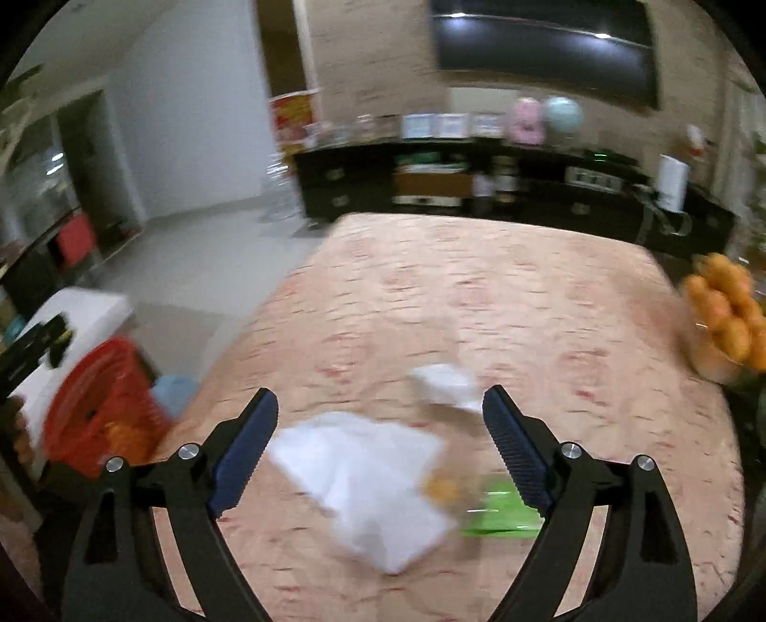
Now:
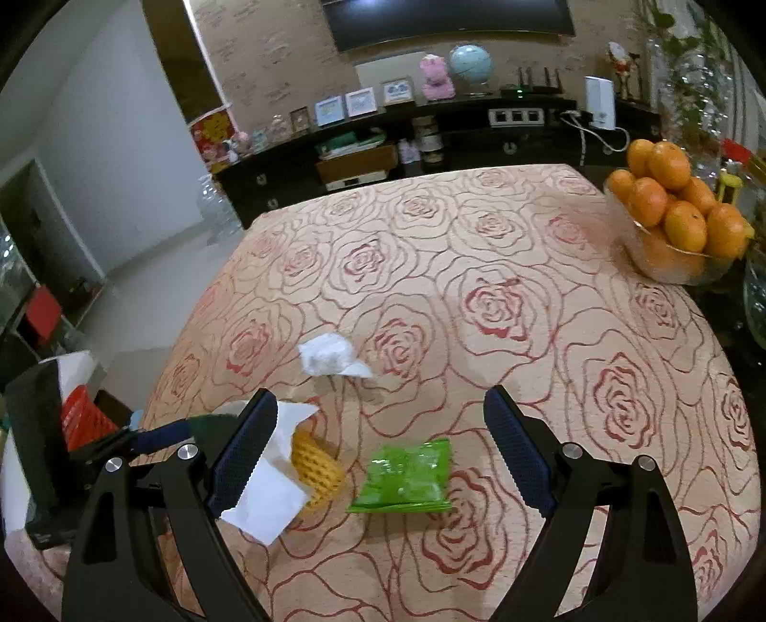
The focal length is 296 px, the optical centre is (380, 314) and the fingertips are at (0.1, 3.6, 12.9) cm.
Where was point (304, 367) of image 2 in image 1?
[430, 393]
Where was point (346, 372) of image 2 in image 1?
[468, 406]
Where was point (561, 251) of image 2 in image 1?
[634, 333]
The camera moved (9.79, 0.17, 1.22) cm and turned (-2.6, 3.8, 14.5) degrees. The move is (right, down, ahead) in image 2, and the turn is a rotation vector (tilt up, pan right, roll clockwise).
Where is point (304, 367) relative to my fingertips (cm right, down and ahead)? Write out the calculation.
Same point in image 1: (430, 393)
Lens distortion: small
With the camera's turn undone = (430, 393) rotated by (2.6, -3.8, -14.5) degrees = (426, 366)
Parallax in x = 426 − 304 = 122 px
Pixels from centre = 426 − 380 = 46 px
Depth = (focal length × move right − pixels from centre × move ahead) / parallax = (296 × 9.79 − 46 × 1.22) / 122 = (2897.84 − 56.12) / 122 = 2841.72 / 122 = 23.3 cm
Right of the camera ≈ -6.2 cm
Down from the camera ≈ 4.3 cm
Offset = (right, down, depth) − fingertips = (-6.2, 4.3, 23.3) − (0.1, 3.6, 12.9) = (-6.3, 0.7, 10.4) cm
Is that point where the fingertips would close? no
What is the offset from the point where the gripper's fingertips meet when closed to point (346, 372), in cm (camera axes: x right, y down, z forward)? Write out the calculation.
Same point in image 1: (468, 406)
Lens distortion: small
With the camera's turn undone = (468, 406) rotated by (2.6, -3.8, -14.5) degrees = (464, 368)
Parallax in x = 464 − 346 = 118 px
Pixels from centre = 464 − 380 = 84 px
Depth = (focal length × move right − pixels from centre × move ahead) / parallax = (296 × 9.79 − 84 × 1.22) / 118 = (2897.84 − 102.48) / 118 = 2795.36 / 118 = 23.7 cm
Right of the camera = (x − centre x) × depth / focal length = (346 − 380) × 23.7 / 296 = -2.7 cm
Down from the camera = (y − centre y) × depth / focal length = (372 − 314) × 23.7 / 296 = 4.6 cm
Offset = (right, down, depth) − fingertips = (-2.7, 4.6, 23.7) − (0.1, 3.6, 12.9) = (-2.8, 1.0, 10.8) cm
Is that point where the fingertips would close? no
